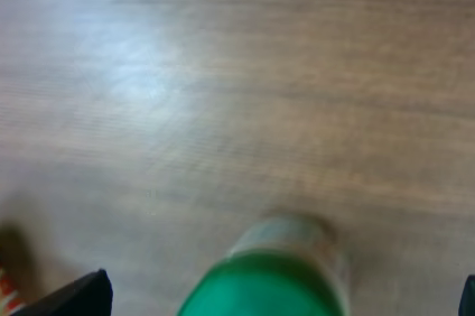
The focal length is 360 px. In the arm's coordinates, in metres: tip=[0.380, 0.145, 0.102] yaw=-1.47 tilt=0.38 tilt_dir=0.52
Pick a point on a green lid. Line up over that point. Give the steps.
Green lid: at (260, 312)
Where the gripper would land: (317, 203)
Offset right in the picture ≈ -0.012 m
Offset up in the picture ≈ -0.021 m
Picture right, in the arm's axes = (cos(yaw), sin(yaw)) = (cos(-1.47), sin(-1.47)) = (0.101, -0.995)
Picture up, in the arm's axes = (-sin(yaw), cos(yaw)) = (0.995, 0.101)
Move = offset right × picture right + offset up × picture up = -0.012 × (0.101, -0.995) + (-0.021) × (0.995, 0.101) = (-0.022, 0.010) m
New position = tip + move = (0.380, 0.145) + (-0.022, 0.010) = (0.358, 0.155) m
Length of the move = √((-0.022)² + 0.010²) = 0.024 m
Lined up before the move (within 0.02 m)? 0.024 ≥ 0.02, so no
